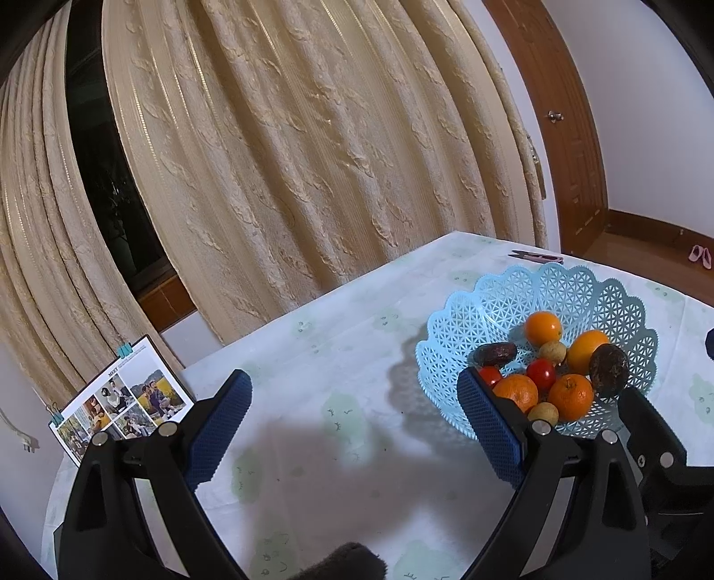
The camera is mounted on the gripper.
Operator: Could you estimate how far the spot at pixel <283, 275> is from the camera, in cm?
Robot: 61
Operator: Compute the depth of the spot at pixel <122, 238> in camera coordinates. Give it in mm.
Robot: 738
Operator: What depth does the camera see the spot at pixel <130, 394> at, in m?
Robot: 0.30
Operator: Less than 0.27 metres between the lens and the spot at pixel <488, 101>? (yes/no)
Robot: No
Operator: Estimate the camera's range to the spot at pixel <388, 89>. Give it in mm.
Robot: 604
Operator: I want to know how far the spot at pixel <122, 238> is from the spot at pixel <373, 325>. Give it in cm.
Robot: 99
